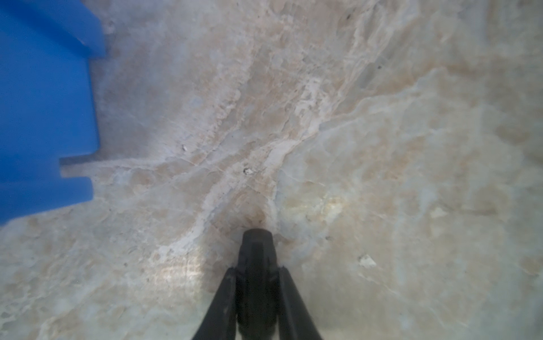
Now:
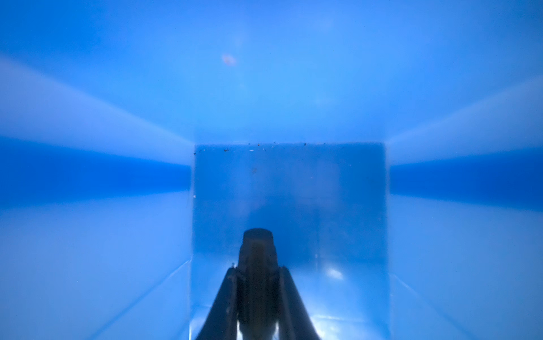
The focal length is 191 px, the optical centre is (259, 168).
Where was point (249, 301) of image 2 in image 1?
on the gripper
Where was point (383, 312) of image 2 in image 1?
out of view
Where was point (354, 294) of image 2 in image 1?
out of view
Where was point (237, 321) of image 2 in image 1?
on the gripper
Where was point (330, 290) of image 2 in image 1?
out of view
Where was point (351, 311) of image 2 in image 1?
out of view
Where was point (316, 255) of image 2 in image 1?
out of view
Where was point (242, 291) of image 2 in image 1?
on the gripper
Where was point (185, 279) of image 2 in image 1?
out of view
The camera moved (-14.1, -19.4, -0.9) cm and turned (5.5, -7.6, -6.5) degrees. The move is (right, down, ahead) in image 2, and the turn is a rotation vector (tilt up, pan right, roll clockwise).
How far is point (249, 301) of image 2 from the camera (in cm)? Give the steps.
Match in image 1: it moves with the camera, so can't triangulate
Depth by eye ≈ 7.2 cm
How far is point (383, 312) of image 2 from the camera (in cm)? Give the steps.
Match in image 1: out of view, so can't triangulate
Depth by eye ≈ 11.3 cm
